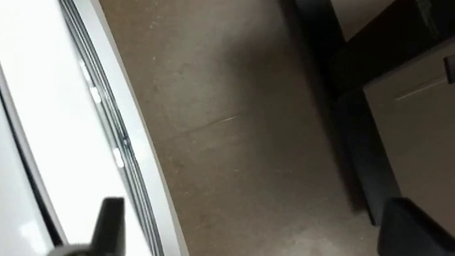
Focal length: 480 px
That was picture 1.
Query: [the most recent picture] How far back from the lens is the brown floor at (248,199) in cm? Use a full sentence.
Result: The depth of the brown floor at (248,199) is 100.6 centimeters.
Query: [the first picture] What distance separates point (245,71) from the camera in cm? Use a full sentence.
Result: The z-distance from the camera to point (245,71) is 103.6 centimeters.
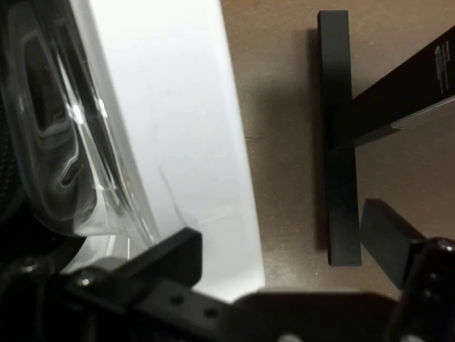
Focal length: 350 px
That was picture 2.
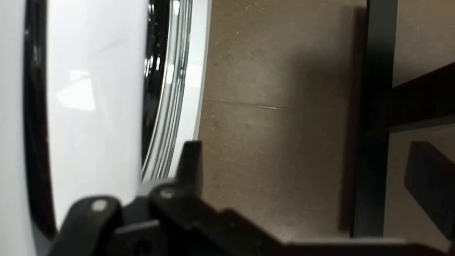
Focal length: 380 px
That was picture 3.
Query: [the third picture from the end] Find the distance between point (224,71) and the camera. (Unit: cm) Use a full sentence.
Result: From where the picture was taken, point (224,71) is about 103.1 centimeters away.
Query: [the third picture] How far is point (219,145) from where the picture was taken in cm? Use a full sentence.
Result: Point (219,145) is at a depth of 90.7 centimeters.
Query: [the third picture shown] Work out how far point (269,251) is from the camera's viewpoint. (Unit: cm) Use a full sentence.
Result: Point (269,251) appears at a camera distance of 8.5 centimeters.
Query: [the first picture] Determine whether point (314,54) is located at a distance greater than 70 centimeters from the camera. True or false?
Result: True
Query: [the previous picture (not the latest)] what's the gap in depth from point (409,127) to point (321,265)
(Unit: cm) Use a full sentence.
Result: Depth-wise, point (321,265) exceeds point (409,127) by 29.8 centimeters.
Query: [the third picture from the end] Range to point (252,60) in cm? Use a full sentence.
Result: The distance from the camera to point (252,60) comes out to 104.0 centimeters.
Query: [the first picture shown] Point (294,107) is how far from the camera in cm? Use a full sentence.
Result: The distance between the lens and point (294,107) is 103.7 centimeters.
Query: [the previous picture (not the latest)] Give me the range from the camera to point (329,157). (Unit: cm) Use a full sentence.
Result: The picture puts point (329,157) at a depth of 81.3 centimeters.
